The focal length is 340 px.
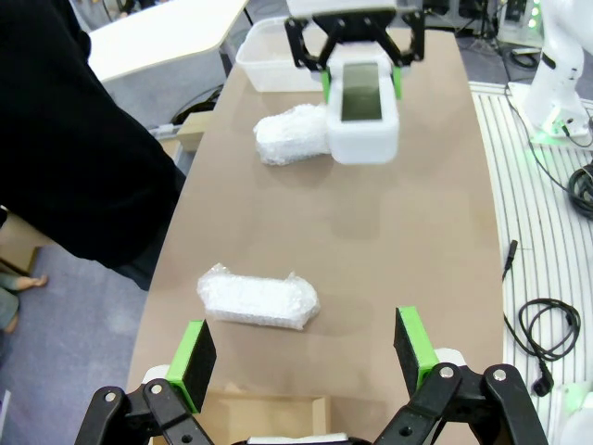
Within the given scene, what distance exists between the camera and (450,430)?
1.246 feet

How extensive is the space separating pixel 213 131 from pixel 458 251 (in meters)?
0.562

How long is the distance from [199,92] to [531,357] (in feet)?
8.022

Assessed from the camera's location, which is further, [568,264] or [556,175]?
[556,175]

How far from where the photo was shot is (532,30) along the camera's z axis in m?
1.979

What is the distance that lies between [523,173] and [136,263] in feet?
3.254

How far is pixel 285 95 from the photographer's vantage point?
731 millimetres

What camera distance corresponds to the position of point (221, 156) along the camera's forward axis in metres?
0.679

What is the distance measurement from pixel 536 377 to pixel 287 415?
18.32 inches

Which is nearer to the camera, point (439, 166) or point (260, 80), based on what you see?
point (439, 166)

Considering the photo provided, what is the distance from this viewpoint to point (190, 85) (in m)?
2.316

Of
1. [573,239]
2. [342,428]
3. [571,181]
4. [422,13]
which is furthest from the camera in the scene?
[571,181]

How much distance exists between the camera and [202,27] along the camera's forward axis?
1004mm

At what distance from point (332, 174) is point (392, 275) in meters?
0.217

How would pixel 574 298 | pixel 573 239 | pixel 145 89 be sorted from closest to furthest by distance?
pixel 574 298 < pixel 573 239 < pixel 145 89

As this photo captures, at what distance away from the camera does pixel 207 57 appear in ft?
8.015

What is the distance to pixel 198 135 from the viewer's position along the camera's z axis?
1.720 metres

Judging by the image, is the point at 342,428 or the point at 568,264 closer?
the point at 342,428

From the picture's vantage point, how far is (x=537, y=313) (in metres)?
0.530

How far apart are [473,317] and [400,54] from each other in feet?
1.238

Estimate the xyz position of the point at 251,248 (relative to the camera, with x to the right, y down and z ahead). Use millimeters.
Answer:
(-82, 35, 568)

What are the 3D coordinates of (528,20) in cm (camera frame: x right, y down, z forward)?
(180.9, -163.8, 184.5)

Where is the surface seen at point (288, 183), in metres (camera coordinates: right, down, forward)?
(-0.020, -0.083, 0.616)
